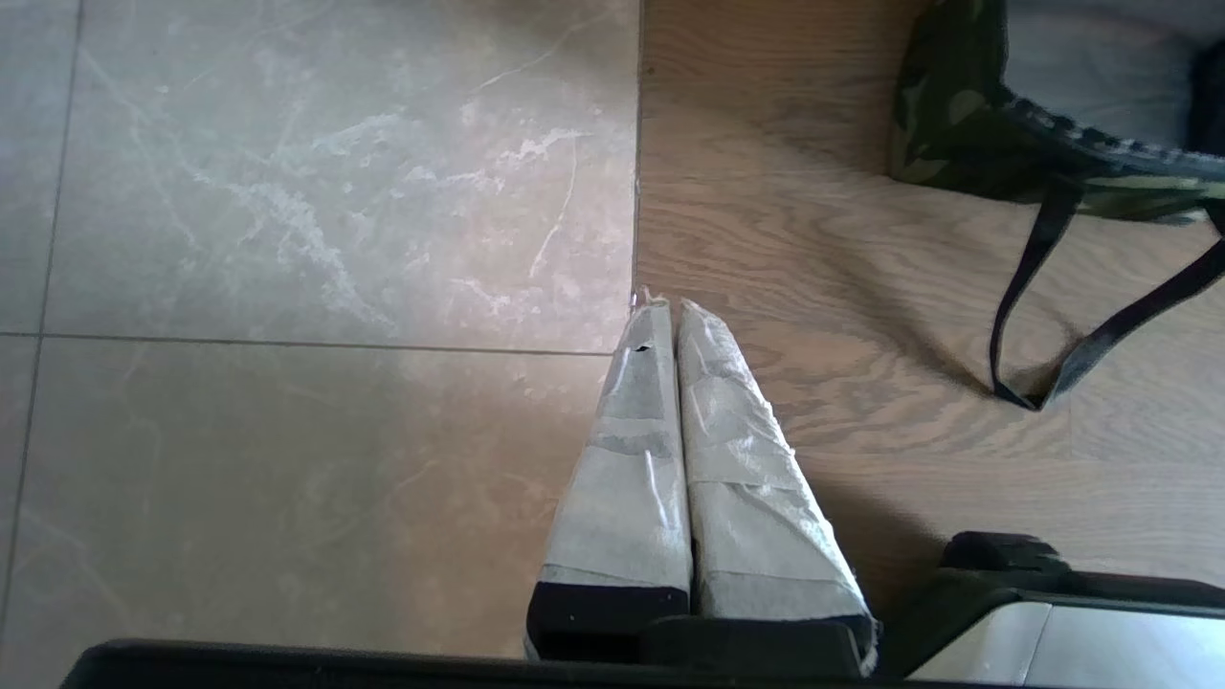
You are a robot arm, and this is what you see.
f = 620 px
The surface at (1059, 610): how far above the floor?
It's 241 millimeters up.
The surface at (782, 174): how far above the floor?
Its height is 0 millimeters.
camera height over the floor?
The camera is at 614 millimeters.
